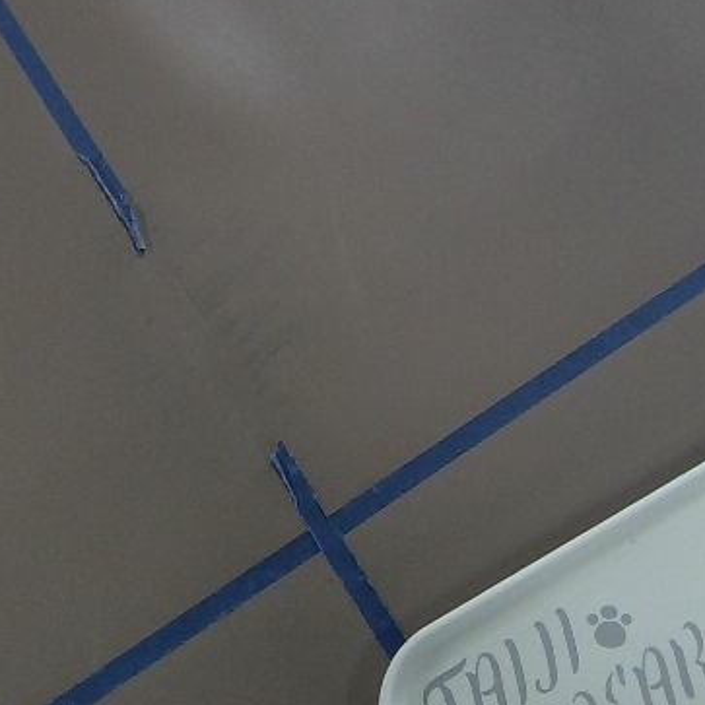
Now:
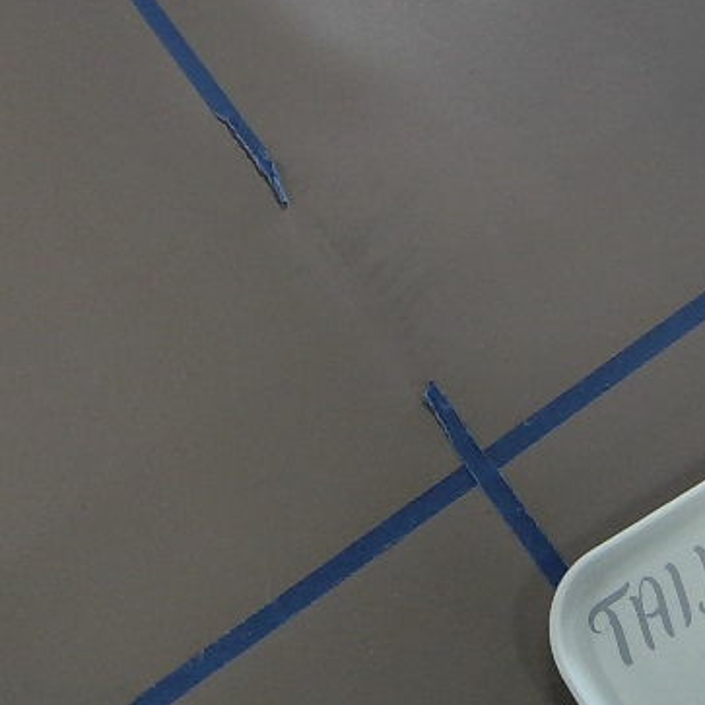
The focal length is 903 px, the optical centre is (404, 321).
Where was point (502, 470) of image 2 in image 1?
[346, 537]
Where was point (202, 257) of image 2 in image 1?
[53, 303]
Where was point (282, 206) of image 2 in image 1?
[139, 253]
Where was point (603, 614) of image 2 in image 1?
[437, 691]
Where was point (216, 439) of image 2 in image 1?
[53, 496]
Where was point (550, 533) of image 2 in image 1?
[391, 603]
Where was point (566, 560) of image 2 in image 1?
[404, 633]
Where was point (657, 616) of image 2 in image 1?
[492, 694]
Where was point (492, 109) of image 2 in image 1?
[362, 162]
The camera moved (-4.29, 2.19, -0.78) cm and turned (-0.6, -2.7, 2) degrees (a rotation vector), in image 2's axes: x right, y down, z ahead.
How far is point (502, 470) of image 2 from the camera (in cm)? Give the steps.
Same point in image 1: (346, 537)
Lens distortion: small
Corrected for the turn = (346, 537) rotated by (0.6, 2.7, -2) degrees = (396, 528)
Parallax in x = 396 - 502 = -106 px
Pixels from centre = 396 - 404 = -8 px
Depth = (focal length × move right - pixels from centre × move ahead) / parallax = (903 × (-4.29) - (-8) × (-0.78)) / (-106) = (-3873.87 - 6.24) / (-106) = -3880.11 / (-106) = 36.6 cm
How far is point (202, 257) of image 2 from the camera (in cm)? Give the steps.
Same point in image 1: (53, 303)
Lens distortion: small
Corrected for the turn = (53, 303) rotated by (0.6, 2.7, -2) degrees = (100, 305)
Parallax in x = 100 - 202 = -102 px
Pixels from centre = 100 - 404 = -304 px
Depth = (focal length × move right - pixels from centre × move ahead) / parallax = (903 × (-4.29) - (-304) × (-0.78)) / (-102) = (-3873.87 - 237.12) / (-102) = -4110.99 / (-102) = 40.3 cm
